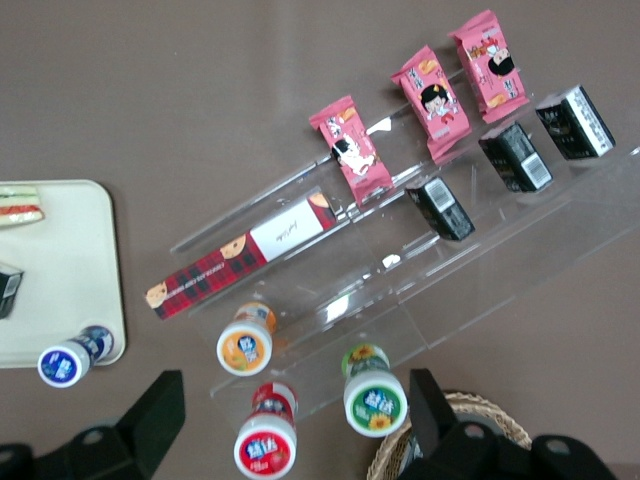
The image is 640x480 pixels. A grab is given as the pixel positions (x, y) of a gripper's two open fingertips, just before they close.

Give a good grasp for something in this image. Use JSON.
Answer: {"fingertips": [[329, 169], [377, 142]]}

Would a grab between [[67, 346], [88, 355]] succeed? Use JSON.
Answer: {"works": false, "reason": "too_narrow"}

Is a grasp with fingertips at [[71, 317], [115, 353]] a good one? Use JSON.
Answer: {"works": false, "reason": "slips"}

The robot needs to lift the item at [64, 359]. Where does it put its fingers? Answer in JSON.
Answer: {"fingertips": [[56, 334], [92, 378]]}

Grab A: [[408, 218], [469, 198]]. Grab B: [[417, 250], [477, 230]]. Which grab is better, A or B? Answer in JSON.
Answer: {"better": "A", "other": "blocked"}

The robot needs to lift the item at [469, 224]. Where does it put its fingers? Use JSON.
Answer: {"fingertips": [[418, 221], [457, 194]]}

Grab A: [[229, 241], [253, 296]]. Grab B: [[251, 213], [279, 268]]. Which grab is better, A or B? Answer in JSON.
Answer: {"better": "B", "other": "blocked"}

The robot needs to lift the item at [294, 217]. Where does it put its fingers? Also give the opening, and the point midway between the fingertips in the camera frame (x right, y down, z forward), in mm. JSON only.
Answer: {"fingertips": [[234, 217], [278, 275]], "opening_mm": 87, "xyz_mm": [-81, 8, 462]}

